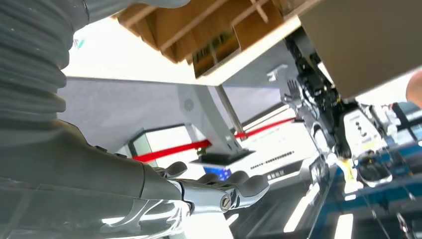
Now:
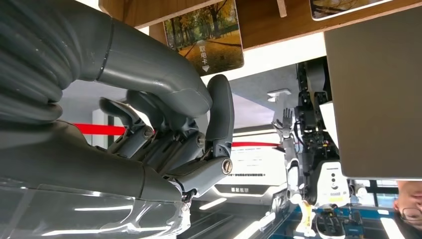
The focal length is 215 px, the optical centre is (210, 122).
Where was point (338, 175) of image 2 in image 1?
[362, 121]
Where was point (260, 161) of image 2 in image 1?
[284, 140]
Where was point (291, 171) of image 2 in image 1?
[317, 135]
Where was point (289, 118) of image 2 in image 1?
[295, 88]
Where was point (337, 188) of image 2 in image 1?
[366, 134]
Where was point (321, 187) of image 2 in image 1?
[351, 139]
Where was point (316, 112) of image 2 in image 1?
[318, 73]
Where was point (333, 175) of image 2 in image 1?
[357, 123]
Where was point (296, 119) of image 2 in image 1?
[302, 86]
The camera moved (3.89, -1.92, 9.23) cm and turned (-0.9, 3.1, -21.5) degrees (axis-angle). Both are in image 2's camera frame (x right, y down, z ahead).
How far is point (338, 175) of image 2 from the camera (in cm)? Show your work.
In image 1: (362, 121)
Lens distortion: small
Without the rotation = (362, 121) rotated by (0.9, -3.1, 21.5) degrees = (336, 169)
Shift in y = 169 - 175 = -6 px, too small to triangulate
Depth ≈ 180.0 cm
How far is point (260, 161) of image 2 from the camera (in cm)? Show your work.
In image 1: (284, 140)
Lens distortion: small
Without the rotation = (284, 140) rotated by (0.9, -3.1, 21.5) degrees = (261, 160)
Shift in x = 261 - 260 = 1 px, too small to triangulate
Depth ≈ 772.8 cm
